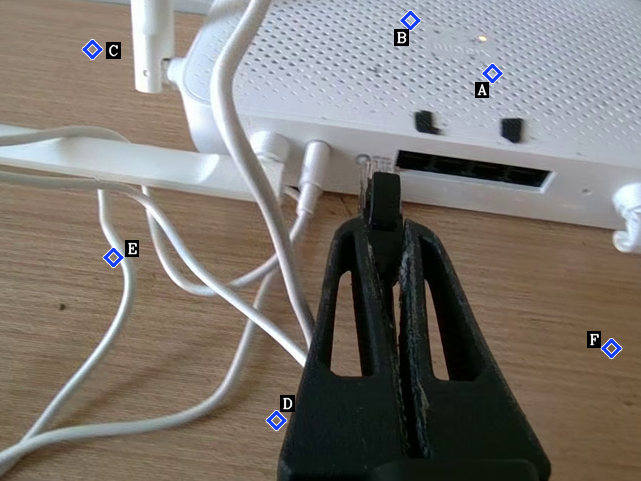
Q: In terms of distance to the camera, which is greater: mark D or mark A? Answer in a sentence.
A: Between mark A and mark D, the one that lies farther from the camera is mark A.
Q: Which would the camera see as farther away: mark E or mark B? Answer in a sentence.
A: Of mark E and mark B, the more distant from the viewpoint is mark B.
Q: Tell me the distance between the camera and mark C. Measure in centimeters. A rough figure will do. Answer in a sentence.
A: The distance between the lens and mark C is 25 cm.
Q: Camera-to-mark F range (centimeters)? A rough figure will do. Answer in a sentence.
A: Seen from the camera, mark F lies at a depth of 16 cm.
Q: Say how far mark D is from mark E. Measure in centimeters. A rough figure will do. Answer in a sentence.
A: The direct distance between mark D and mark E works out to 8 cm.
